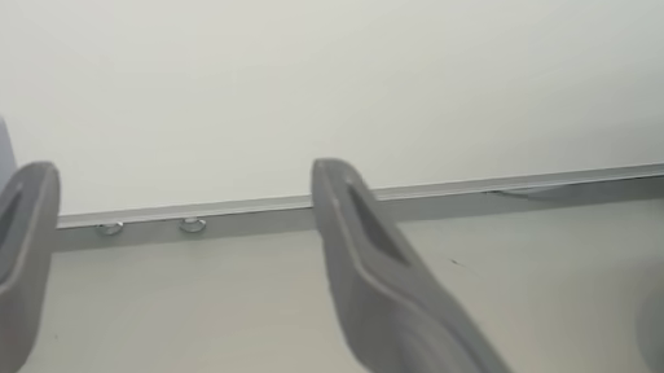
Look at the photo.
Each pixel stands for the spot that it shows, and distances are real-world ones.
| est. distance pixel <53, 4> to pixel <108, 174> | 235 mm. |
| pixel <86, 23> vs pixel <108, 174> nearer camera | Pixel <86, 23>. |
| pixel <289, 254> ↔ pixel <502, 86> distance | 341 mm. |
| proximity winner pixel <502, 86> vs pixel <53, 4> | Pixel <53, 4>. |
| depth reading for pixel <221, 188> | 823 mm. |
